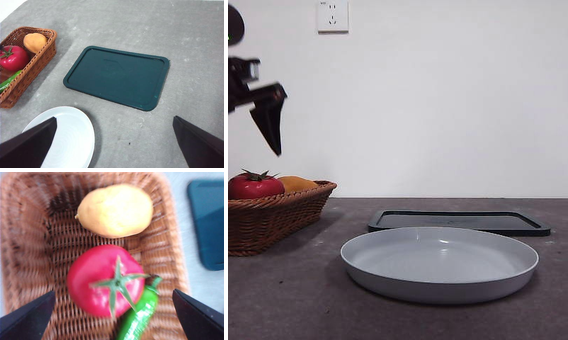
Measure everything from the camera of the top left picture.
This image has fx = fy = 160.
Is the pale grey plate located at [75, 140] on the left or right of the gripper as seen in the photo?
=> left
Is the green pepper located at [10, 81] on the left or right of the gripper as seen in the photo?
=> left
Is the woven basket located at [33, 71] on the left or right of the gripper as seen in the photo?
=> left
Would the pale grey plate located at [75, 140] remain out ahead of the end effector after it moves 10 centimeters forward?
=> yep
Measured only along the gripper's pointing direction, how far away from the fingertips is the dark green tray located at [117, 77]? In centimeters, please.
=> approximately 29.3 centimeters
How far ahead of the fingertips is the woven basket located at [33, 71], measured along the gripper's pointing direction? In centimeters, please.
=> approximately 33.8 centimeters
